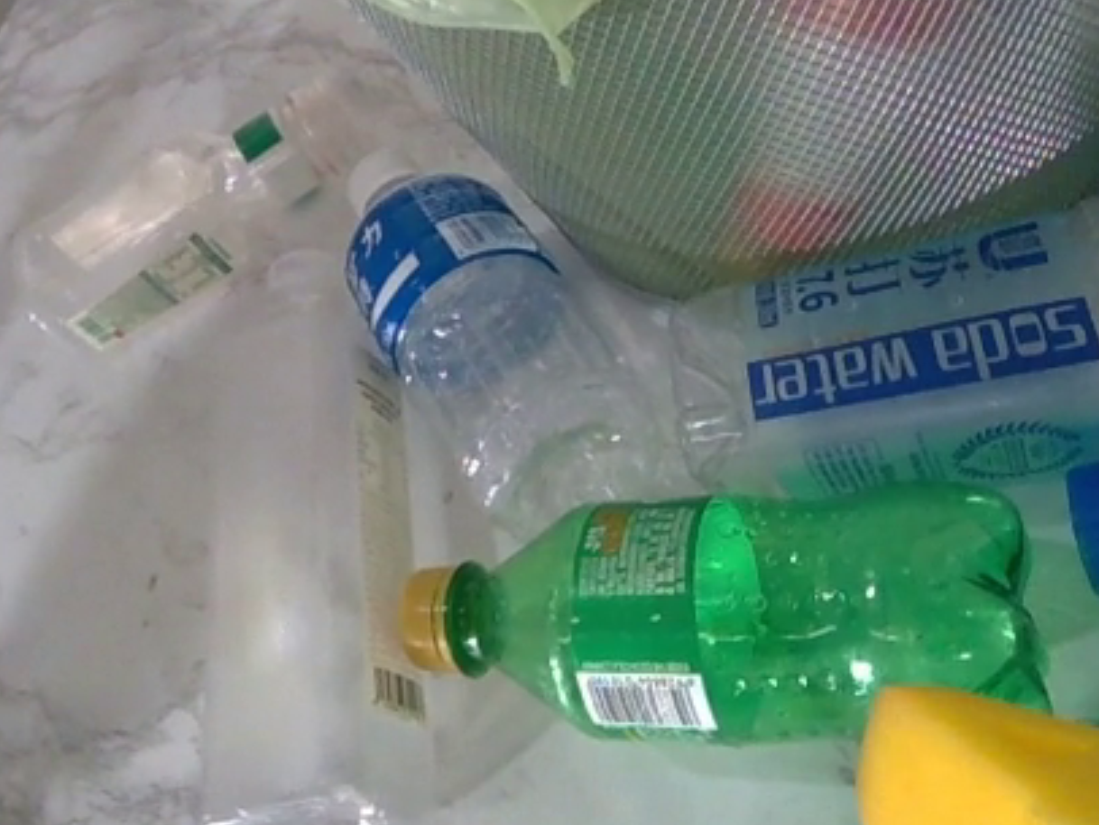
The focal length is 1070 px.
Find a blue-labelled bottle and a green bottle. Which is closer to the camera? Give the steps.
Blue-labelled bottle: at (469, 282), depth ~ 33.0 cm
Green bottle: at (751, 601), depth ~ 24.3 cm
Comparison: 24.3 < 33.0
Closer: green bottle
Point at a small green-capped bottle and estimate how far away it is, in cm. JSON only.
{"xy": [171, 225], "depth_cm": 45.4}
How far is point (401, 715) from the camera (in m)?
0.308
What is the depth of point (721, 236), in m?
0.283
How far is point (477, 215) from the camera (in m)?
0.349
